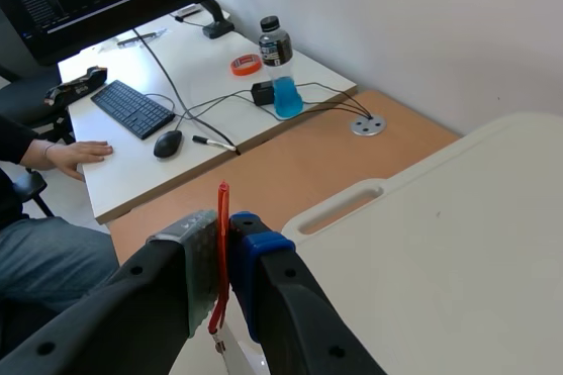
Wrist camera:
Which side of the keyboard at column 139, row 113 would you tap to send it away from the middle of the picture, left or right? right
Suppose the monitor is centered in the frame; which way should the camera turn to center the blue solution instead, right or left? right
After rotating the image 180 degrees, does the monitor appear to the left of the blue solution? no
